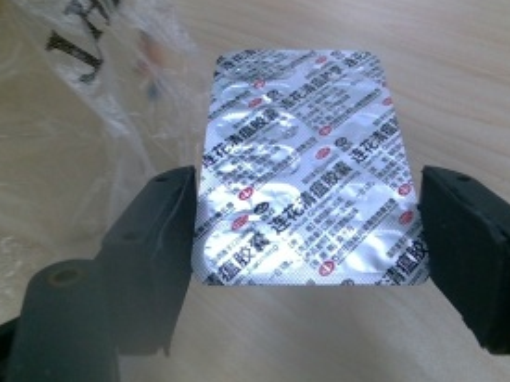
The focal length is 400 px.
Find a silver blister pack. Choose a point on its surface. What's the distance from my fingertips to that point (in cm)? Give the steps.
Where the fingertips would meet: at (305, 193), depth: about 11.2 cm
Silver blister pack: at (308, 216), depth: about 8.7 cm
Ahead = object depth - fingertip depth = 8.7 - 11.2 = -2.5 cm
Right of the fingertips: about -0.1 cm
Down from the fingertips: about 0.3 cm
Straight-line distance = sqrt(ahead^2 + right^2 + down^2) = sqrt((-2.5)^2 + (-0.1)^2 + 0.3^2) = 2.5 cm
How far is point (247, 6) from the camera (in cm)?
31.5
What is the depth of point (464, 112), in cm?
22.1
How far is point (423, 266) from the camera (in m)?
0.08
